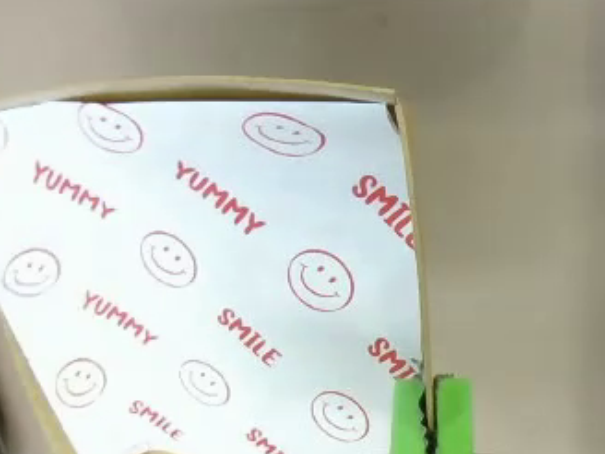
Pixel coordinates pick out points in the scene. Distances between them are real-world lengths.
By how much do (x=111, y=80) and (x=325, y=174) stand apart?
29.2cm

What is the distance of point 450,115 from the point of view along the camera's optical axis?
348 millimetres

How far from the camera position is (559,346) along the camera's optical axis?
1.226 ft

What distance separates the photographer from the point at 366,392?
16.6 cm

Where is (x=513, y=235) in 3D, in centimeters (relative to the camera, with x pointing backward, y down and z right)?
(-36.0, 0.5, 11.7)

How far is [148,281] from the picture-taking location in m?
0.162

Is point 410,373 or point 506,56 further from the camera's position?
point 506,56

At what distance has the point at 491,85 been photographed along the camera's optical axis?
338mm

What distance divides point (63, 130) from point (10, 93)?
31.5 cm

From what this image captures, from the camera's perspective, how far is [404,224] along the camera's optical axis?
0.141 meters

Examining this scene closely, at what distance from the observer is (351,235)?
14.5 cm

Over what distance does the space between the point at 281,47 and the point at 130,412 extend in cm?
23.2

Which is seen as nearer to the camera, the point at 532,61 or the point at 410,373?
the point at 410,373

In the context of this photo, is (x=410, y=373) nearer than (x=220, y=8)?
Yes

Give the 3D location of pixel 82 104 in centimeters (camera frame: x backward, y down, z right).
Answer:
(-13.9, -2.6, -4.8)

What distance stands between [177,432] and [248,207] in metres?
0.082

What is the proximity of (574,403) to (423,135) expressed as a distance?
0.193 metres

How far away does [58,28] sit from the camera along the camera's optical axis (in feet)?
1.284

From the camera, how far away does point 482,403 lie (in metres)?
0.395

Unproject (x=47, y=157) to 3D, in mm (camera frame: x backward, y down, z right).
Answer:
(-146, -16, -59)
